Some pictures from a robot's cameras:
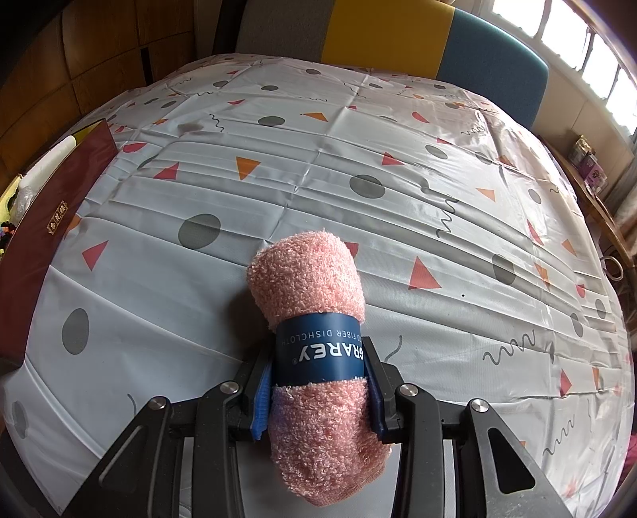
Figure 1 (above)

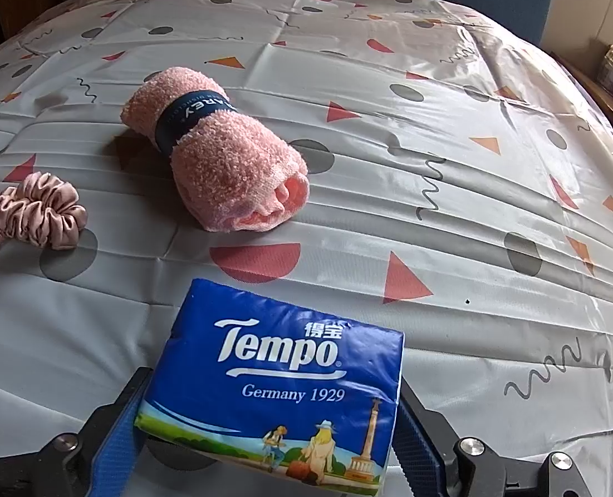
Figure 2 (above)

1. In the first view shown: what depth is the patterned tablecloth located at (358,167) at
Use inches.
Approximately 8 inches.
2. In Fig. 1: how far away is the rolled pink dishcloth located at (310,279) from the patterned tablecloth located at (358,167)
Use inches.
Best guess: 6 inches.
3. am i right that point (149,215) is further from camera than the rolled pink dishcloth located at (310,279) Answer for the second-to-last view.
yes
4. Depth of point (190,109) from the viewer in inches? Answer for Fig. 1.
Roughly 10 inches from the viewpoint.
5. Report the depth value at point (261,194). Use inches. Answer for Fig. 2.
5 inches, roughly.
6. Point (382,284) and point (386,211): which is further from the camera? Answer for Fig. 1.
That's point (386,211).
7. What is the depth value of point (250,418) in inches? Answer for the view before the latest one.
The depth is 3 inches.
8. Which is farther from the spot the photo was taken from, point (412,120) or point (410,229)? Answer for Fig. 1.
It's point (412,120).
